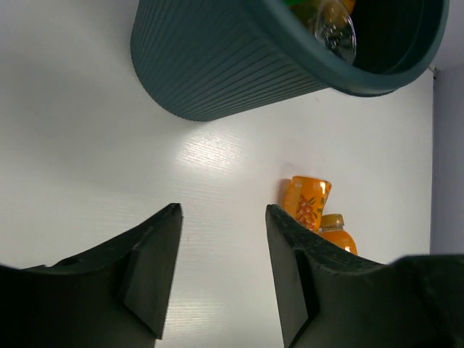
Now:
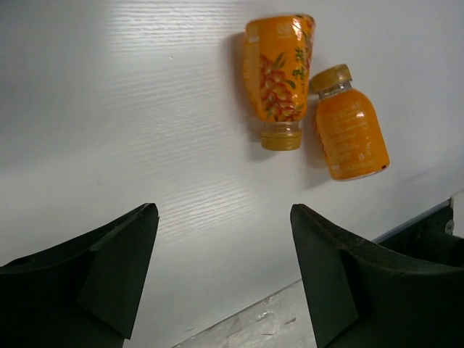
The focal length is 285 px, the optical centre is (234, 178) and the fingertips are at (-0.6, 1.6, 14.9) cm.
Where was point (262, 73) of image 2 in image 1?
[299, 204]
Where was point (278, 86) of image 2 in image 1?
[307, 214]
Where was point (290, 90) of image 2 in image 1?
[313, 219]
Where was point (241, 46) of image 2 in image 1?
[286, 186]
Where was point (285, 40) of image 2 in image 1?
[316, 191]
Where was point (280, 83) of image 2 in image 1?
[309, 212]
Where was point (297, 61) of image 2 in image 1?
[320, 204]
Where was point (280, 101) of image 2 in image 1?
[307, 223]
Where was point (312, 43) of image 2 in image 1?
[327, 197]
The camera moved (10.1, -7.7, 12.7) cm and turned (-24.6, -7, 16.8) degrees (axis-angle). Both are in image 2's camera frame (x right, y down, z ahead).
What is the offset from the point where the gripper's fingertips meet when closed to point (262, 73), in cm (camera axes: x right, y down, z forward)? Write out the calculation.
Same point in image 1: (299, 204)
Lens distortion: small
With the camera's turn undone = (299, 204) rotated by (24.6, 7, -16.8) degrees = (329, 49)
Shift in x = 329 - 262 = 67 px
Pixels from centre = 329 - 234 = 95 px
Depth = (focal length * move right - pixels from centre * move ahead) / shift = (285 * 10.1 - 95 * 12.7) / 67 = (2878.5 - 1206.5) / 67 = 1672 / 67 = 25.0 cm
Right of the camera = (x - centre x) * depth / focal length = (262 - 234) * 25.0 / 285 = 2.5 cm
Down from the camera = (y - centre y) * depth / focal length = (73 - 178) * 25.0 / 285 = -9.2 cm
Offset = (right, down, depth) - fingertips = (2.5, -9.2, 25.0) - (-0.6, 1.6, 14.9) = (3.1, -10.8, 10.1) cm
Between the fingers? no
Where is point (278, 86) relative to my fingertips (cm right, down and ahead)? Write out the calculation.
Same point in image 1: (307, 214)
Lens distortion: small
With the camera's turn undone = (307, 214) rotated by (24.6, 7, -16.8) degrees = (340, 58)
Shift in x = 340 - 278 = 62 px
Pixels from centre = 340 - 234 = 106 px
Depth = (focal length * move right - pixels from centre * move ahead) / shift = (285 * 10.1 - 106 * 12.7) / 62 = (2878.5 - 1346.2) / 62 = 1532.3 / 62 = 24.7 cm
Right of the camera = (x - centre x) * depth / focal length = (278 - 234) * 24.7 / 285 = 3.8 cm
Down from the camera = (y - centre y) * depth / focal length = (86 - 178) * 24.7 / 285 = -8.0 cm
Offset = (right, down, depth) - fingertips = (3.8, -8.0, 24.7) - (-0.6, 1.6, 14.9) = (4.4, -9.6, 9.8) cm
Between the fingers? no
